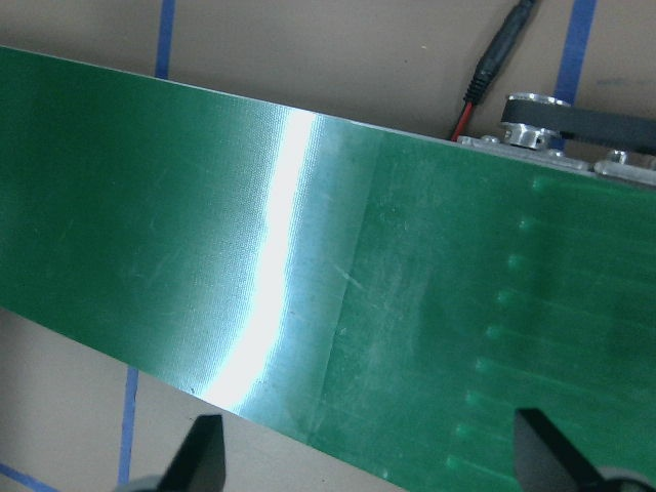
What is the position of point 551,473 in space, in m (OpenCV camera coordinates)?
(0.056, 0.059, 0.120)

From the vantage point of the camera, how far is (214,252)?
0.231 m

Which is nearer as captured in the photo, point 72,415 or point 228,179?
point 228,179

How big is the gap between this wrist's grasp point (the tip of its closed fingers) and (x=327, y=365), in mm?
57

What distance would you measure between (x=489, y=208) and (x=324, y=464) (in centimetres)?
20.6

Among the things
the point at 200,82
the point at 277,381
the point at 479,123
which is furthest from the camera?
the point at 200,82

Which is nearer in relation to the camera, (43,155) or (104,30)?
(43,155)

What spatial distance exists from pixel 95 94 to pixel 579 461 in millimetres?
262

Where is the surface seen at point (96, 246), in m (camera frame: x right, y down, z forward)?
(-0.128, 0.002, 0.255)

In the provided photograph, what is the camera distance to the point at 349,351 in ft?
0.692

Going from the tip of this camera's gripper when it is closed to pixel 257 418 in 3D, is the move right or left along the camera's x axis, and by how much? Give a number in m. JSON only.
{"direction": "left", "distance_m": 0.048}

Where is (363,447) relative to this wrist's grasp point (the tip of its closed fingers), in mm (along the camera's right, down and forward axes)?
(2, 32, 53)

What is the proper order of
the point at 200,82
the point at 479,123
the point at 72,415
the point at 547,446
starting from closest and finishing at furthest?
the point at 547,446 → the point at 479,123 → the point at 200,82 → the point at 72,415

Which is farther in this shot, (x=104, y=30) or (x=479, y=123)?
(x=104, y=30)

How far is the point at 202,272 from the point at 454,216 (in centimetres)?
12.4

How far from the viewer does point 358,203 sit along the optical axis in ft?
0.668

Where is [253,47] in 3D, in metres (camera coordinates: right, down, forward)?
(-0.049, -0.118, 0.286)

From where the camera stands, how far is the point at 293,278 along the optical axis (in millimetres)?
218

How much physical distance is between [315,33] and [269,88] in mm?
42

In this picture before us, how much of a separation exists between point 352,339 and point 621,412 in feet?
0.351

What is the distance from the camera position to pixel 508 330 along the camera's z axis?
187mm

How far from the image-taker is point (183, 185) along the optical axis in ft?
0.767

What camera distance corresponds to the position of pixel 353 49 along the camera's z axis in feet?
0.873

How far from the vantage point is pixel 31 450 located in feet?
1.296

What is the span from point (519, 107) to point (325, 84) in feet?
0.376

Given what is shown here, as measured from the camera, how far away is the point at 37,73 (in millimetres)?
259

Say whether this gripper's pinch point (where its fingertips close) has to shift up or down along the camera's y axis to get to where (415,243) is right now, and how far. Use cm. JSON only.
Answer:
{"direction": "up", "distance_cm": 6.0}
